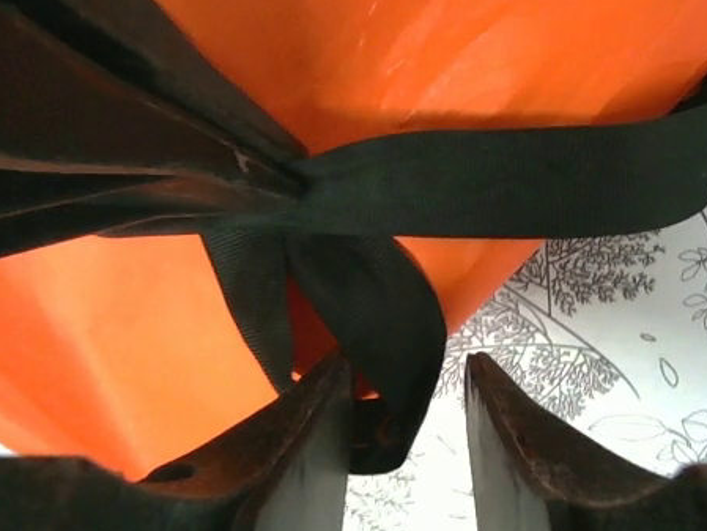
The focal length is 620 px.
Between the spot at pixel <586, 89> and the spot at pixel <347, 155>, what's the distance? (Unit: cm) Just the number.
4.9
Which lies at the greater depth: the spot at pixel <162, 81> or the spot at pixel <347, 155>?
spot at pixel <347, 155>
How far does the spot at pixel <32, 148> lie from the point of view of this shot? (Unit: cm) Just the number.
7.4
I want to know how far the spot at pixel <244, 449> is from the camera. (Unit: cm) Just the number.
8.6
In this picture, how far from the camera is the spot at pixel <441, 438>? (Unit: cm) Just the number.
19.1
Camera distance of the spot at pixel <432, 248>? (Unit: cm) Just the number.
13.6
